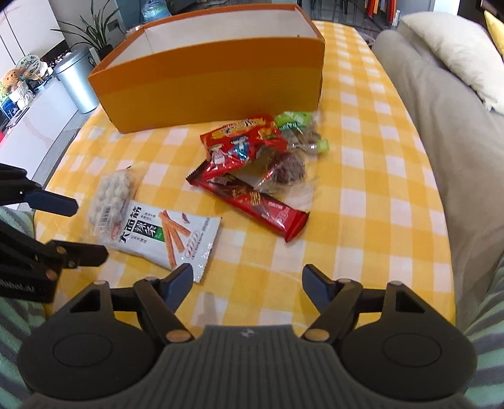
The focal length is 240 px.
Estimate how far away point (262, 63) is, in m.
0.22
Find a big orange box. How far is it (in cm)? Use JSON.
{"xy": [235, 61], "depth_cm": 22.0}
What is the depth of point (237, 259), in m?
0.21
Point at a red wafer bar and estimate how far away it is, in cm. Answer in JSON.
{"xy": [287, 220], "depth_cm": 20.8}
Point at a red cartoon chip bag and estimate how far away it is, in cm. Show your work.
Location: (235, 144)
Opposite edges: (209, 155), (278, 129)
Size in pixels = √((278 - 209)² + (155 - 129)²) = 74 px
True size ≈ 7.1 cm
Distance = focal length × true size / size in pixels = 240 × 7.1 / 74 = 23.0 cm
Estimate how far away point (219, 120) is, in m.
0.30
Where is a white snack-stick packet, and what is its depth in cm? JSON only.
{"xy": [170, 239], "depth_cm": 21.2}
